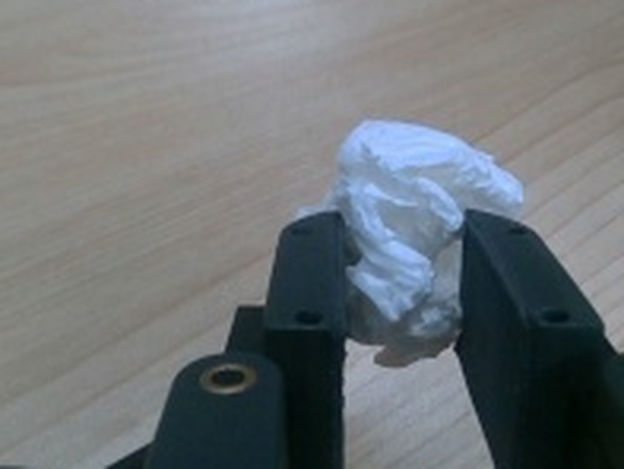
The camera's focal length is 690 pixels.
(1) Estimate the camera's range to the crumpled white paper wad @ (413, 232). Tell me briefly.
Solution: Its depth is about 9.9 cm.
(2) Depth reading at the spot at (308, 461)? Tell me briefly.
Solution: Estimated at 7.8 cm.
(3) I want the one farther from the camera, the spot at (49, 451) or the spot at (426, 83). Tell me briefly.
Solution: The farther one is the spot at (426, 83).
(4) Distance of the spot at (159, 324) from the lens? Tell me briefly.
Solution: It's about 17.6 cm away.
(5) The spot at (622, 163) vs the spot at (64, 258): is the first one nearer the camera?
Solution: no
